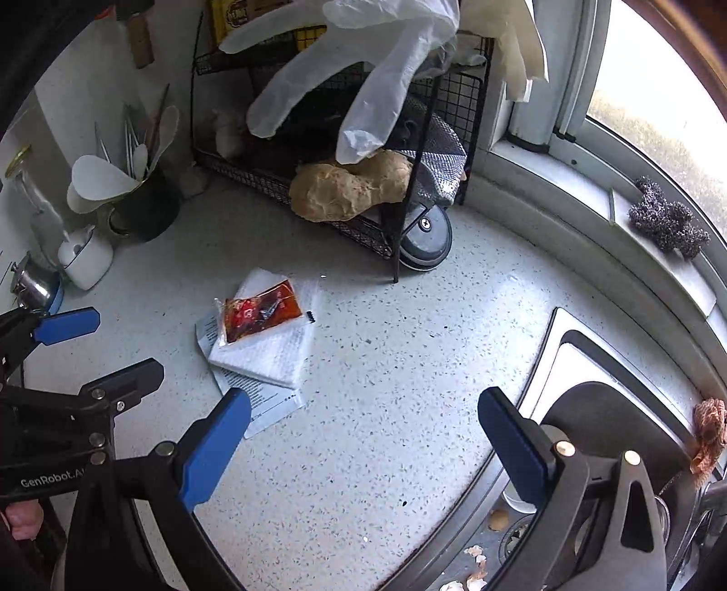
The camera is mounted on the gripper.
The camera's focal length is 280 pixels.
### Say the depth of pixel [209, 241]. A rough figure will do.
~29 cm

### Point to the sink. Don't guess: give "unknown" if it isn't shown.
[564, 364]

